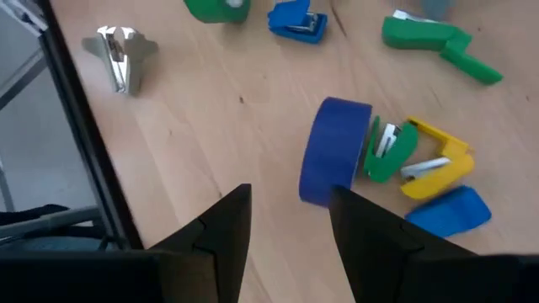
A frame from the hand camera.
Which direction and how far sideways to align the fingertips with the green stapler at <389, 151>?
60 mm to the right, approximately.
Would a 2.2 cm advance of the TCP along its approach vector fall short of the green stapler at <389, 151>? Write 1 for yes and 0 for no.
1
